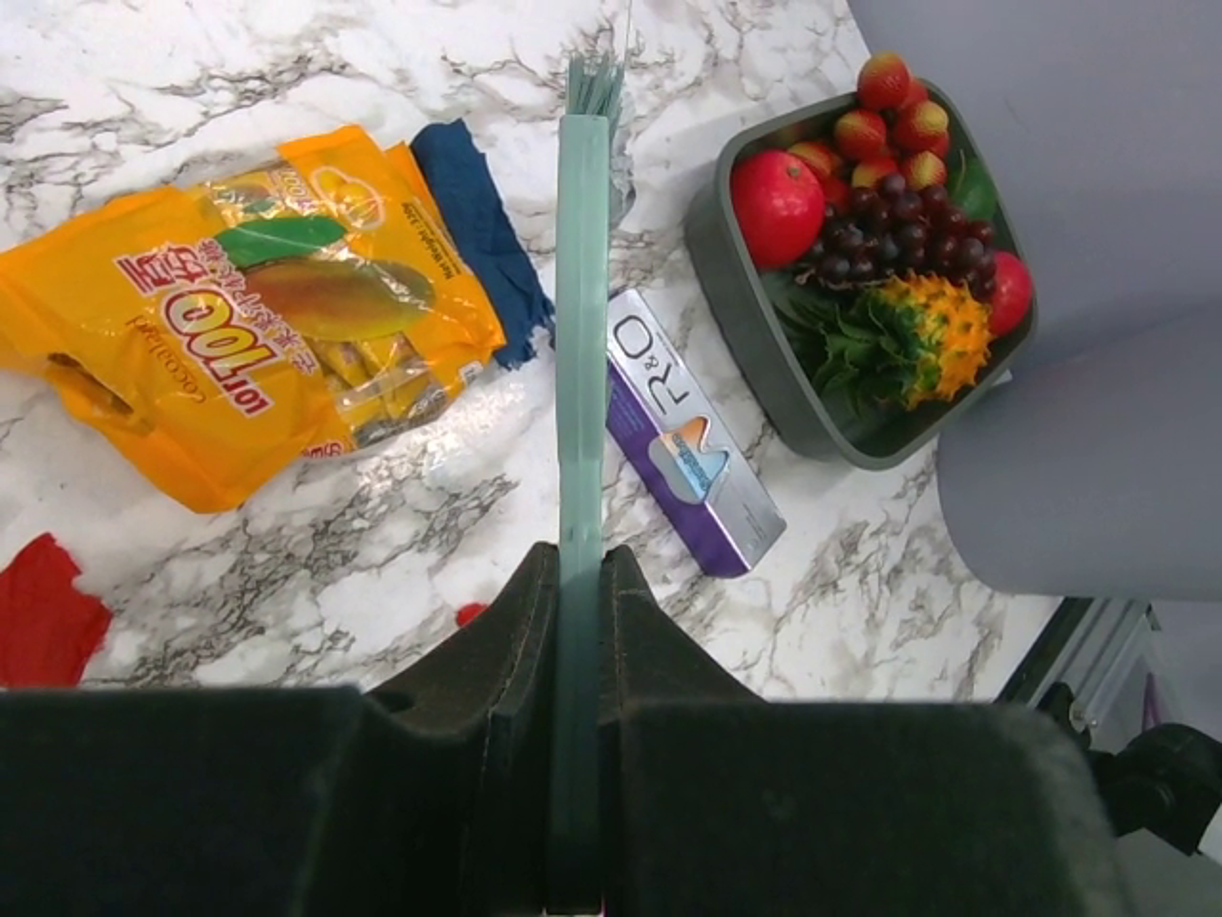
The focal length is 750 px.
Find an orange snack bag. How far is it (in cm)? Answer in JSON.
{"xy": [243, 323], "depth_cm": 30.7}
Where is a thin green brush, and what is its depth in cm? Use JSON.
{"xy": [575, 234], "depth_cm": 13.7}
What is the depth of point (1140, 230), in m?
0.670
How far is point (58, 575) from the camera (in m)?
0.306
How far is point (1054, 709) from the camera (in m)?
0.692
